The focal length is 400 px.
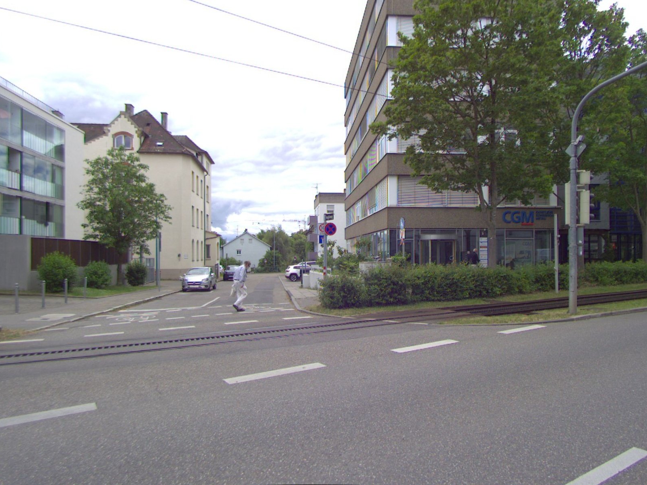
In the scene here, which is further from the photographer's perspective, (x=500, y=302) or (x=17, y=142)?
(x=17, y=142)

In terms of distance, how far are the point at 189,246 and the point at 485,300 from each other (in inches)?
1284

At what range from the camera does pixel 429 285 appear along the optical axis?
44.2 feet

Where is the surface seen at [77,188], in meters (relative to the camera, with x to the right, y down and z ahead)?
(-19.58, -4.15, 31.37)

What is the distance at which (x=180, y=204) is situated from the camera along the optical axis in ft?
128

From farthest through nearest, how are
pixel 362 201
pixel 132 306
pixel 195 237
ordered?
pixel 195 237 > pixel 362 201 > pixel 132 306

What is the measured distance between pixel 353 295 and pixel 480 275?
570 cm

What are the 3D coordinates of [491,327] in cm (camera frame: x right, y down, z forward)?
(352, 171, 838)

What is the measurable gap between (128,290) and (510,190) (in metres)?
19.0

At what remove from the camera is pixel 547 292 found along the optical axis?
1610 cm

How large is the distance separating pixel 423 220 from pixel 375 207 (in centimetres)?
462

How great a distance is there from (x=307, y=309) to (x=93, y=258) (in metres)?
16.5

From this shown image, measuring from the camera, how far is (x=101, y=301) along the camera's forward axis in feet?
48.4

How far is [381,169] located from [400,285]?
50.2ft

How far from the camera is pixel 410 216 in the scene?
25673 mm

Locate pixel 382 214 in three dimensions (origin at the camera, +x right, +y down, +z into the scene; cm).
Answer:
(388, -176, 2640)

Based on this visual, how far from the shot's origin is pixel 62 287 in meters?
15.1

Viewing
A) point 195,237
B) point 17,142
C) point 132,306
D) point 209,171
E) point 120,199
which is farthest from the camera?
point 209,171

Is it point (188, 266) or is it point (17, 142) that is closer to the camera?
point (17, 142)

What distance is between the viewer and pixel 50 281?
57.2ft

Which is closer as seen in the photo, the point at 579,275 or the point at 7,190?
the point at 579,275

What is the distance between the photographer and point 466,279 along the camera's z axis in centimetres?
1446

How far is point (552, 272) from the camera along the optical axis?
1668cm
